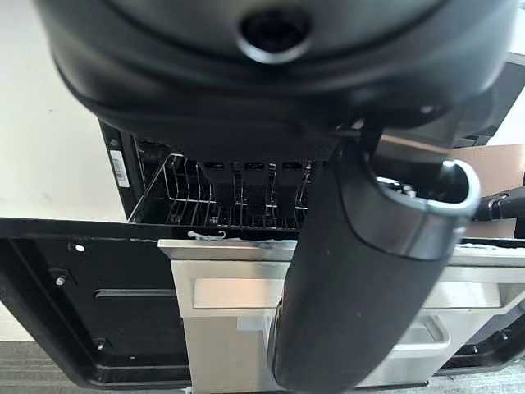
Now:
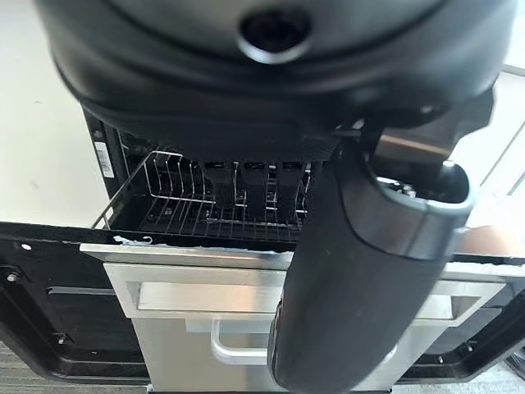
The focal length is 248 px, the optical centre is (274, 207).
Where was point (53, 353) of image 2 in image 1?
[90, 360]
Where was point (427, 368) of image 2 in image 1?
[462, 359]
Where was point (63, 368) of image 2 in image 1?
[100, 376]
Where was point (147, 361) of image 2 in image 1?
[191, 363]
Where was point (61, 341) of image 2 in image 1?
[100, 347]
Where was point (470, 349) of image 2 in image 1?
[505, 337]
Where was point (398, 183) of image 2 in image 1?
on the gripper
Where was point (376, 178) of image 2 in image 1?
on the gripper
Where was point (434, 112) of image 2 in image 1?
on the gripper
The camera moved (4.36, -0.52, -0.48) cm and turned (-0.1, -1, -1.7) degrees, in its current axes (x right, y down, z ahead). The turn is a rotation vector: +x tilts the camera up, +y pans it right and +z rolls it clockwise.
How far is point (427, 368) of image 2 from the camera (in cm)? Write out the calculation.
Match in image 1: (462, 359)
Lens distortion: small
With the camera's turn undone = (462, 359) rotated by (0.1, 1, 1.7) degrees = (464, 366)
Shift in x = 464 - 427 = 37 px
Pixels from centre = 464 - 274 = 190 px
Depth = (focal length × move right - pixels from centre × move ahead) / shift = (248 × 4.36 - 190 × (-0.48)) / 37 = (1081.28 - (-91.2)) / 37 = 1172.48 / 37 = 31.7 cm
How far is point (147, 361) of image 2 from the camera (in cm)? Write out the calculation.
Match in image 1: (191, 363)
Lens distortion: small
With the camera's turn undone = (191, 363) rotated by (0.1, 1, 1.7) degrees = (191, 359)
Shift in x = 191 - 147 = 44 px
Pixels from centre = 191 - 274 = -83 px
Depth = (focal length × move right - pixels from centre × move ahead) / shift = (248 × 4.36 - (-83) × (-0.48)) / 44 = (1081.28 - 39.84) / 44 = 1041.44 / 44 = 23.7 cm
